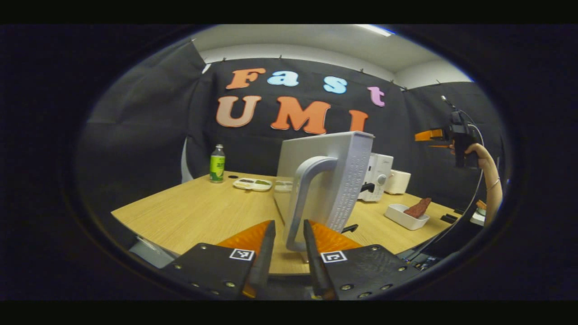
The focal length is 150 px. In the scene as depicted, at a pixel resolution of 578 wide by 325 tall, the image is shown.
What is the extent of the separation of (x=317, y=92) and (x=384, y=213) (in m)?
0.90

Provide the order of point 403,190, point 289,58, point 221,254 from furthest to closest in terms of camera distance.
point 289,58
point 403,190
point 221,254

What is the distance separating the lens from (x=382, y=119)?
0.77 meters

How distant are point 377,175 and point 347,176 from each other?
45.7cm

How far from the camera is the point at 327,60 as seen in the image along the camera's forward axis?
2.685ft

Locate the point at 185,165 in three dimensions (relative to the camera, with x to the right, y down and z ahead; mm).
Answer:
(-835, 1, 941)

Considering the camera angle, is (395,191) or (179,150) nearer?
(395,191)

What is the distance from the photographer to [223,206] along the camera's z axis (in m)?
0.39

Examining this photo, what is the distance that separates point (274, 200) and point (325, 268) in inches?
17.85

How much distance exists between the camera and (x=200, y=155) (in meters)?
0.97

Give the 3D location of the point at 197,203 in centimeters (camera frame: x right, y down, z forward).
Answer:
(-28.4, 13.2, 36.4)

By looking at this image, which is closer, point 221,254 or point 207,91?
point 221,254

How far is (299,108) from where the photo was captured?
0.90 m

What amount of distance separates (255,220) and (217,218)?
0.327 ft

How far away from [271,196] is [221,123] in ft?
2.49

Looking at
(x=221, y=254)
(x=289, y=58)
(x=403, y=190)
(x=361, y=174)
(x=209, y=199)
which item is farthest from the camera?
(x=289, y=58)

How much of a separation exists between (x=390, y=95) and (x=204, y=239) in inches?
49.85

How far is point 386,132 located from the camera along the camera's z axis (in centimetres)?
76.7

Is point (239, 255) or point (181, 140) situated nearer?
point (239, 255)

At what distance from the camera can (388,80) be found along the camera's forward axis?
2.418 feet

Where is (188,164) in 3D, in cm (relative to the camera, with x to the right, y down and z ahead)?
(-80.4, -0.7, 94.8)

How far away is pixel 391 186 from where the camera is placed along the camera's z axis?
2.059ft

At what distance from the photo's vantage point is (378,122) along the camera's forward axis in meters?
0.78
